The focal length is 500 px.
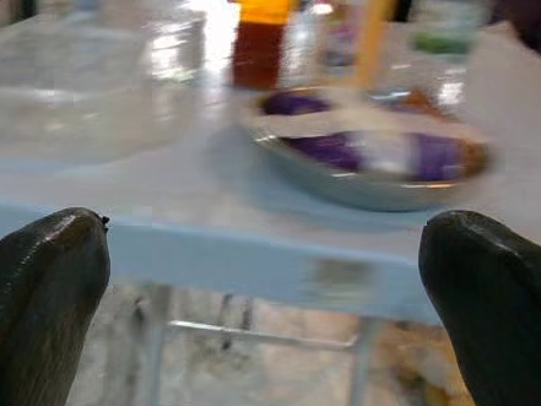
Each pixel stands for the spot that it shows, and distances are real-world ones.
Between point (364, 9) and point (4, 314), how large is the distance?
0.424 metres

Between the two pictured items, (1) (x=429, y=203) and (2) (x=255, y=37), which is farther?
(2) (x=255, y=37)

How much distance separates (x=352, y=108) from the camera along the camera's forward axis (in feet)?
1.193

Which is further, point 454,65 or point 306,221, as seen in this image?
point 454,65

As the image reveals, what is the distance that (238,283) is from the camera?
26.9cm

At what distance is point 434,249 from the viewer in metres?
0.097

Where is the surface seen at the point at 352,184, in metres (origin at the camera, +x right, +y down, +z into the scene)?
(0.048, -0.011, 0.297)

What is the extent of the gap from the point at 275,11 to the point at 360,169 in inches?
8.10

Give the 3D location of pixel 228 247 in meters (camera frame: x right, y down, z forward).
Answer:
(-0.022, 0.023, 0.264)

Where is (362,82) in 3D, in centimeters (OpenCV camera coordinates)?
(8.4, -11.1, 46.7)

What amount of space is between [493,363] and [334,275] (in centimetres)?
18.7

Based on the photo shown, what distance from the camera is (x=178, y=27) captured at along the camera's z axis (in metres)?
0.451

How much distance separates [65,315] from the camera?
75 mm

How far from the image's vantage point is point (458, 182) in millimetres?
308

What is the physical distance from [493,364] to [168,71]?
43.4 centimetres

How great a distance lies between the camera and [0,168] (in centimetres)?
29.6

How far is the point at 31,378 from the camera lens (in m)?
0.063

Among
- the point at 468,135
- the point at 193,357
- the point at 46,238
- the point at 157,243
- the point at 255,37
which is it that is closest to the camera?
the point at 46,238

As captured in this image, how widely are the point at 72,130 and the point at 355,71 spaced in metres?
0.257

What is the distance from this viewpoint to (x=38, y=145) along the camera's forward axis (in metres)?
0.328

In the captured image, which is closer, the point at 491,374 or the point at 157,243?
the point at 491,374

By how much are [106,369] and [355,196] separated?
2.936 feet

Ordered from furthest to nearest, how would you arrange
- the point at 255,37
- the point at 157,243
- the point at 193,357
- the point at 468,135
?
1. the point at 193,357
2. the point at 255,37
3. the point at 468,135
4. the point at 157,243
